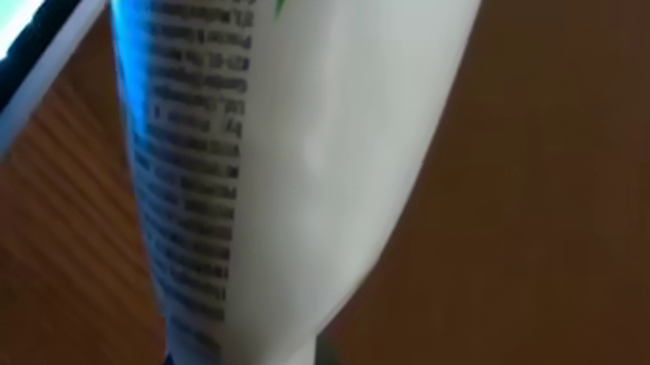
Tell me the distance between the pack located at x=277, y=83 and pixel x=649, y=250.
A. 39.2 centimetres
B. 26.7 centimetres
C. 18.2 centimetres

B

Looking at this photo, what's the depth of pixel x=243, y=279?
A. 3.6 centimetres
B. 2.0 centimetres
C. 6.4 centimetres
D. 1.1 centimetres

C

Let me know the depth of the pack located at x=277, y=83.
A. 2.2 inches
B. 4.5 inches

A

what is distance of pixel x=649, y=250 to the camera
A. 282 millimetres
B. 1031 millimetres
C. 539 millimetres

A

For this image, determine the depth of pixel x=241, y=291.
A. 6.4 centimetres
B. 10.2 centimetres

A

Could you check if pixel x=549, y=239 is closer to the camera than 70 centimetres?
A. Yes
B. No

A

